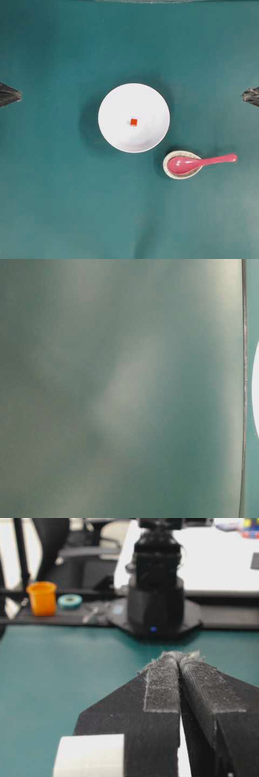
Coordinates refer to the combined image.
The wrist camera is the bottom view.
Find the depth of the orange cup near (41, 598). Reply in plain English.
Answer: 80.9 cm, roughly.
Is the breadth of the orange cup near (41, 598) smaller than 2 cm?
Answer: no
